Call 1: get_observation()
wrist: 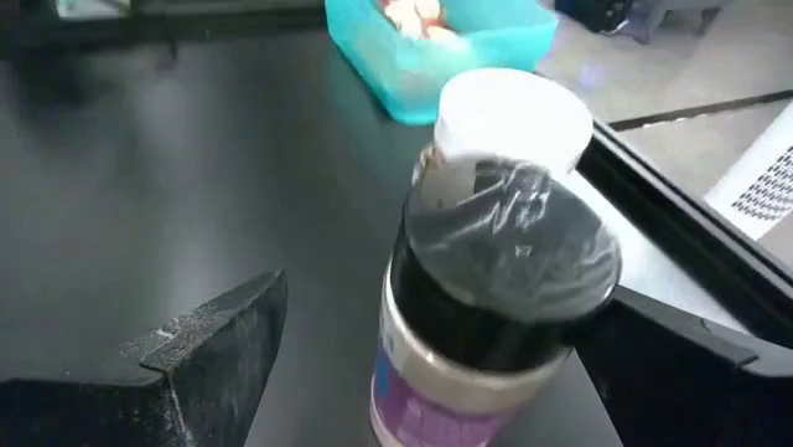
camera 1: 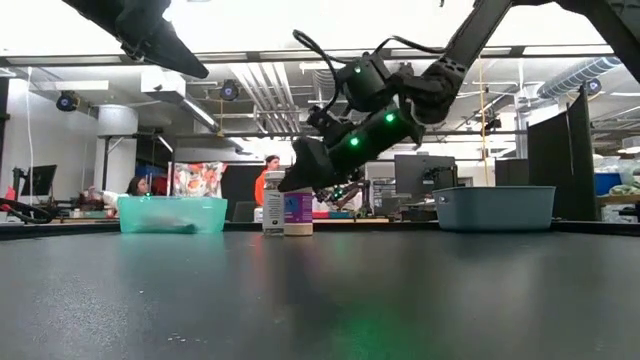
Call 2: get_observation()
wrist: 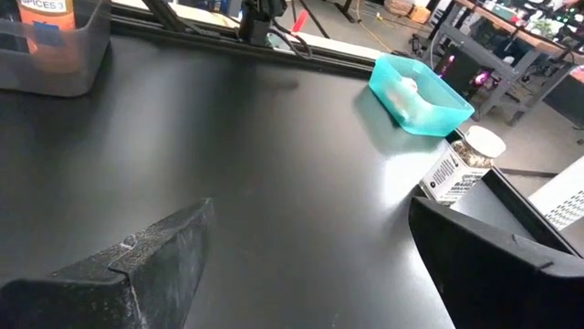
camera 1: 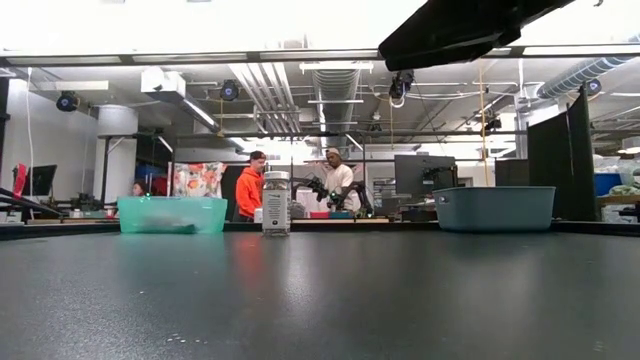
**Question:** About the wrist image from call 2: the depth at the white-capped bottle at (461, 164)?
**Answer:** Looks like 36.1cm.

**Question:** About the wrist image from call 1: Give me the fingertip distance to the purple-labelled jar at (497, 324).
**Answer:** 4.0cm in a straight line.

